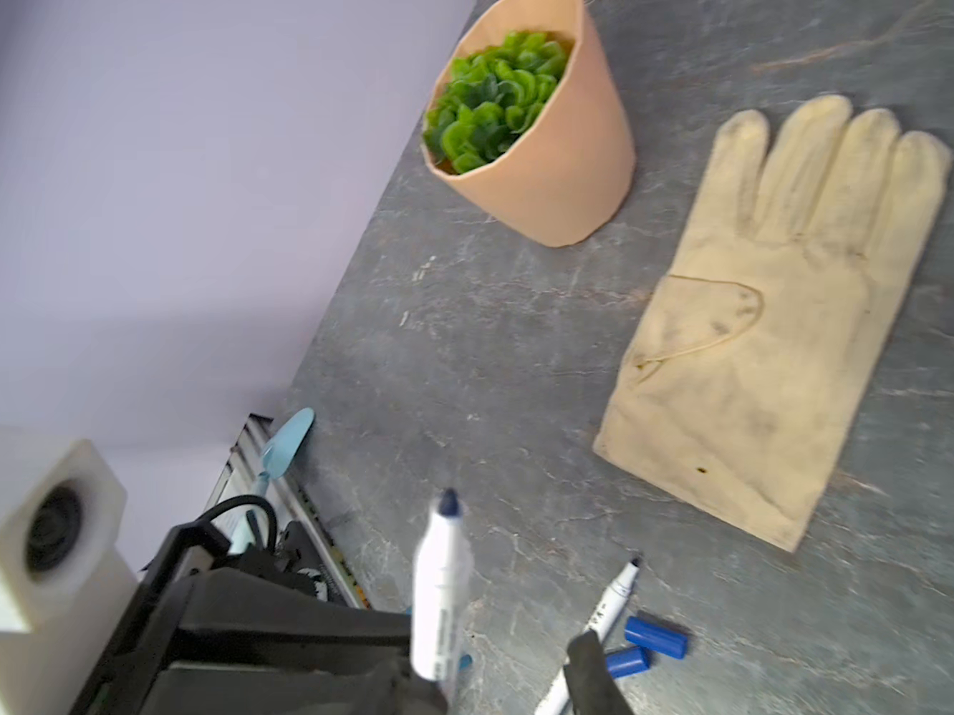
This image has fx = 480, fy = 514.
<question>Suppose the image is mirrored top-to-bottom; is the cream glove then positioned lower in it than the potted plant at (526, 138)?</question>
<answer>no</answer>
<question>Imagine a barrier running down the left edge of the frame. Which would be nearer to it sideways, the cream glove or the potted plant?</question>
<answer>the potted plant</answer>
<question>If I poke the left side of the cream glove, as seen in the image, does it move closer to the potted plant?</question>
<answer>no</answer>
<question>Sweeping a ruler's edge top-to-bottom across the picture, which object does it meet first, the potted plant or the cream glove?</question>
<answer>the potted plant</answer>
